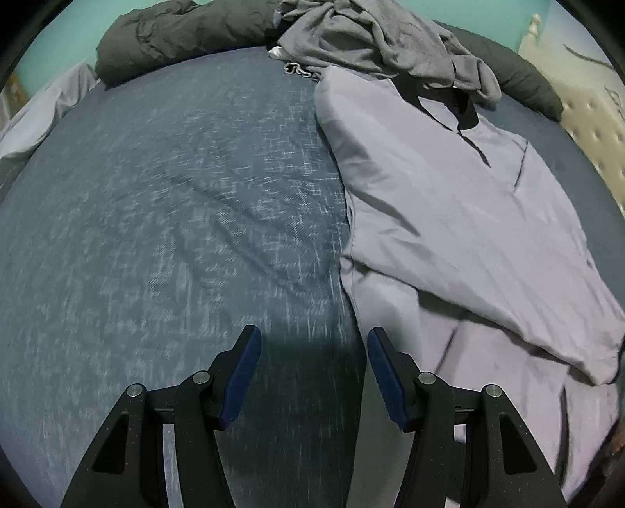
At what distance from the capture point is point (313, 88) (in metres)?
0.290

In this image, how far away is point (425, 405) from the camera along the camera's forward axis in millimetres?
62

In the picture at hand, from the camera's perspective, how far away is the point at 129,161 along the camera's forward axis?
205 mm

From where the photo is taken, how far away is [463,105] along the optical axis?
0.287 meters

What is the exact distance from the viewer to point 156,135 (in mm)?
229

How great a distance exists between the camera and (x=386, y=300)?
135 mm

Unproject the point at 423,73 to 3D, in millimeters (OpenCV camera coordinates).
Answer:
(199, -346, 298)

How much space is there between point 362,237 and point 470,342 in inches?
4.29

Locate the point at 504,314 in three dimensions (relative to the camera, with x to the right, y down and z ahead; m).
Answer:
(0.137, 0.036, 0.130)

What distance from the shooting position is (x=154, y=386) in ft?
0.376

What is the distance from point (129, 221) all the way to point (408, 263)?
0.746 feet

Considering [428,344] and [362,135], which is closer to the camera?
[428,344]

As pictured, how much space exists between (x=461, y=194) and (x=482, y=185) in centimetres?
5.0

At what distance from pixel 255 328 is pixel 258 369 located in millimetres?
40

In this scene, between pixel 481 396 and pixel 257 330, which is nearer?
pixel 481 396

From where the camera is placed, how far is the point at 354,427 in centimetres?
11.9

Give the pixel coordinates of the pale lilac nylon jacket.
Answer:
[449, 219]

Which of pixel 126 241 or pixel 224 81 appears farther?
pixel 224 81
